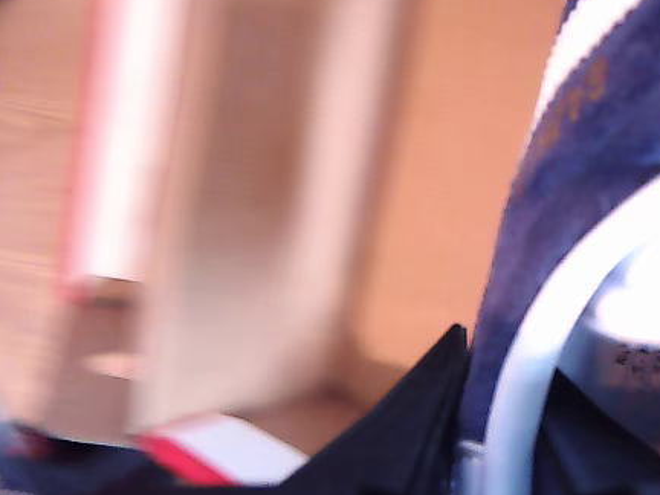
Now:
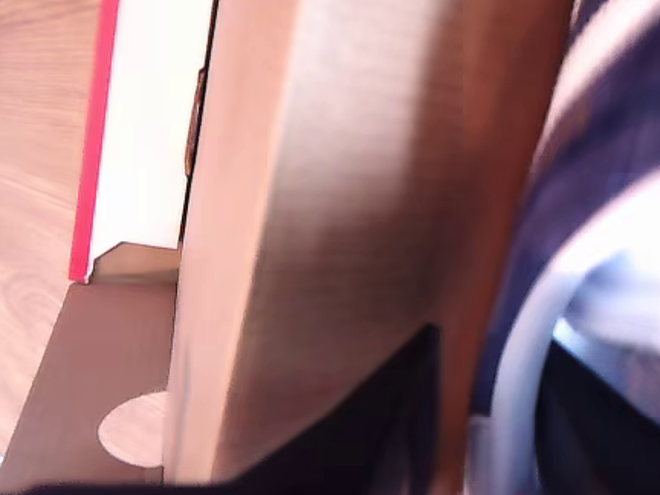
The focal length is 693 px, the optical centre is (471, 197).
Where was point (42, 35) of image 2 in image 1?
[28, 153]
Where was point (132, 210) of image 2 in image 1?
[96, 256]
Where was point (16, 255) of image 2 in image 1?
[2, 314]
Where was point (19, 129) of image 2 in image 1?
[8, 220]
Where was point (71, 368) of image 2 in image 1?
[71, 330]
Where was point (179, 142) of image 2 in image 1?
[133, 206]
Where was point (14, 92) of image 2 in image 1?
[4, 195]
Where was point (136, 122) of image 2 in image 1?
[106, 195]
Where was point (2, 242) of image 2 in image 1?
out of view
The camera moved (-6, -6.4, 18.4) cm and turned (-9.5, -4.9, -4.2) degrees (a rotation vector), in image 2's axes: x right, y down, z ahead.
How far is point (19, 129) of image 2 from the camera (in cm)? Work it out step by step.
Same point in image 1: (8, 220)
Lens distortion: small
Without the rotation = (8, 220) rotated by (9.5, 4.9, 4.2) degrees = (88, 76)
Disparity in x = 88 − 19 = 69 px
Pixels from centre = 88 − 471 = -383 px
Depth = (focal length × move right − pixels from centre × move ahead) / disparity = (693 × (-6) − (-383) × 18.4) / 69 = (-4158 − (-7047.2)) / 69 = 2889.2 / 69 = 41.9 cm
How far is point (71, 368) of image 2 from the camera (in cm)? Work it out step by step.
Same point in image 1: (71, 330)
Lens distortion: small
Without the rotation = (71, 330) rotated by (9.5, 4.9, 4.2) degrees = (147, 185)
Disparity in y = 185 − 368 = -183 px
Pixels from centre = 185 − 197 = -12 px
Depth = (focal length × move down − pixels from centre × move ahead) / disparity = (693 × (-6.4) − (-12) × 18.4) / (-183) = (-4435.2 − (-220.8)) / (-183) = -4214.4 / (-183) = 23.0 cm
